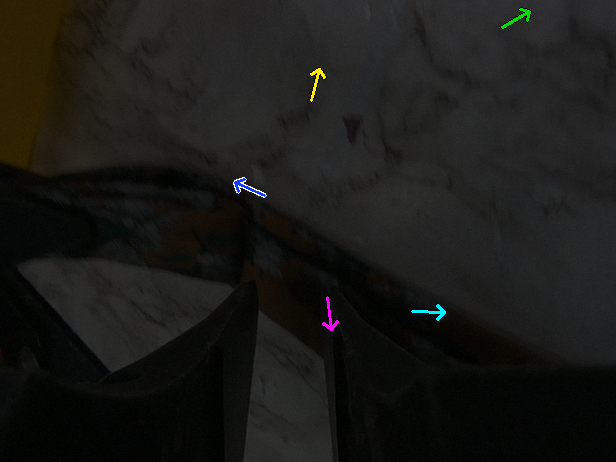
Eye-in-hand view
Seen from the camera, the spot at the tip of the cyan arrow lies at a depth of 0.134 meters.
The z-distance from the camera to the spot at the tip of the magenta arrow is 0.102 meters.
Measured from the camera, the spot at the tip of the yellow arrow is 0.146 meters away.
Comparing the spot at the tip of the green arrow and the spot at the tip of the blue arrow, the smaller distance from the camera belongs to the spot at the tip of the green arrow.
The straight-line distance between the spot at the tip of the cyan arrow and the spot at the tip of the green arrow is 0.086 meters.
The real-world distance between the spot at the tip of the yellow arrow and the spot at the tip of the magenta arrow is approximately 0.089 meters.
